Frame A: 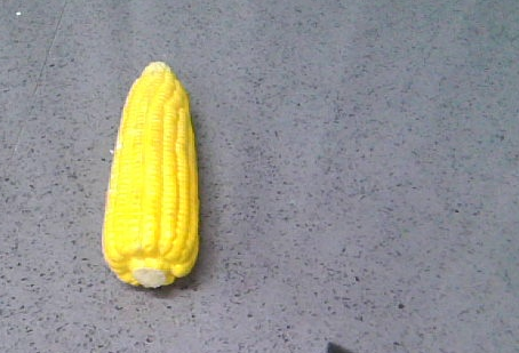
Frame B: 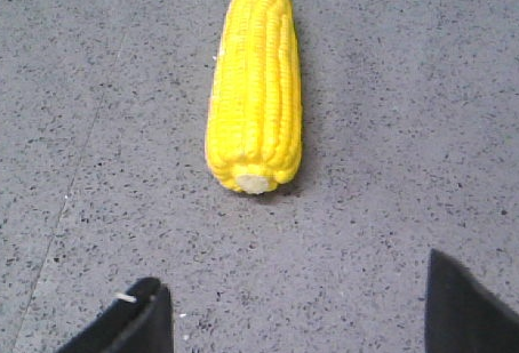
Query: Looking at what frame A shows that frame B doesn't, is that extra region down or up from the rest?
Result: up
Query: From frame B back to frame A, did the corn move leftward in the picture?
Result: yes
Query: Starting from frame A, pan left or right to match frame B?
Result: left
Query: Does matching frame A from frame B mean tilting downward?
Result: no
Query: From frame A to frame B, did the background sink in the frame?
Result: no
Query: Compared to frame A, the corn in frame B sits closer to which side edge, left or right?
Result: right
